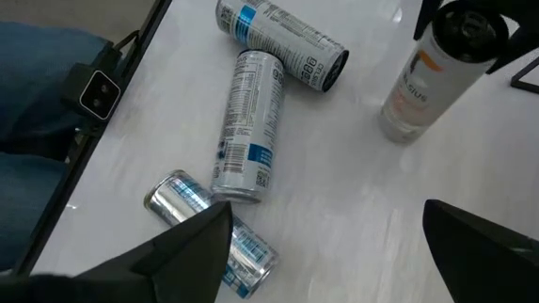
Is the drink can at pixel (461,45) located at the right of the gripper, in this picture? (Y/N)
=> Y
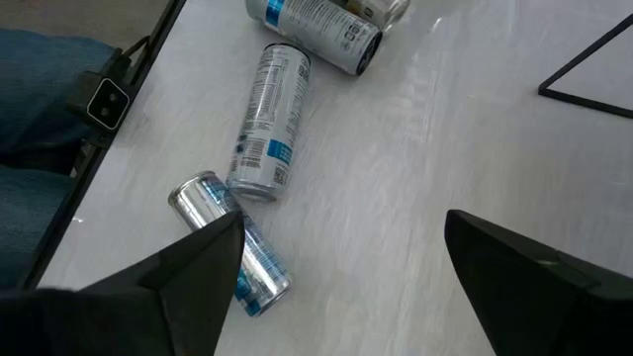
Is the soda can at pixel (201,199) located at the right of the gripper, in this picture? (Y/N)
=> N
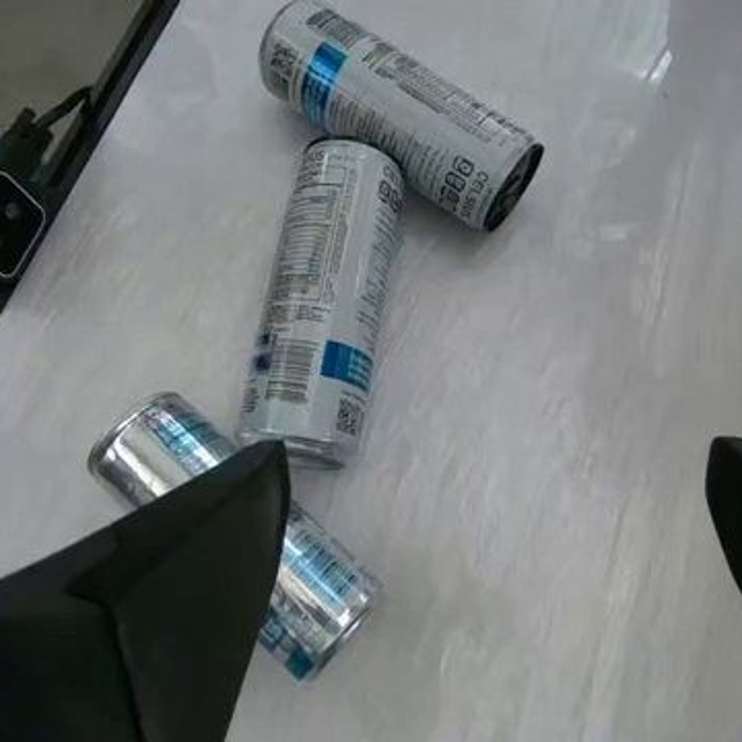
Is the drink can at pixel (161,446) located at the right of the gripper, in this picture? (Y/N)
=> N
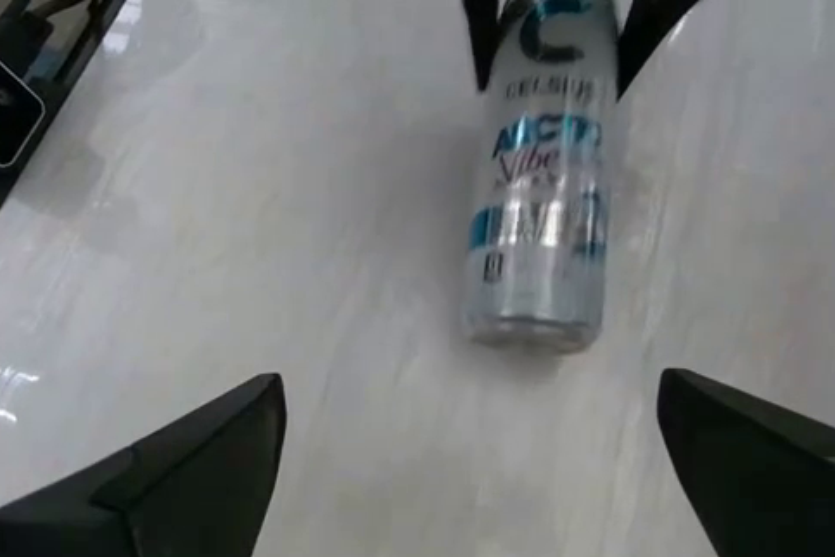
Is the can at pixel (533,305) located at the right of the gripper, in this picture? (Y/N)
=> Y
